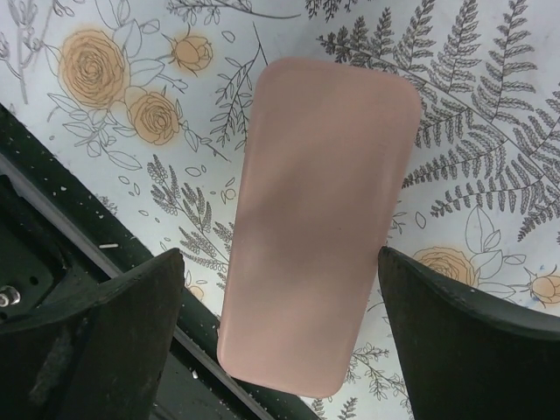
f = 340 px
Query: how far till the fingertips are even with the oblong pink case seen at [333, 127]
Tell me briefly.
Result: 3.6 cm from the fingertips.
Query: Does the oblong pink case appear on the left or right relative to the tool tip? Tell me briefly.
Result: Hmm, right.
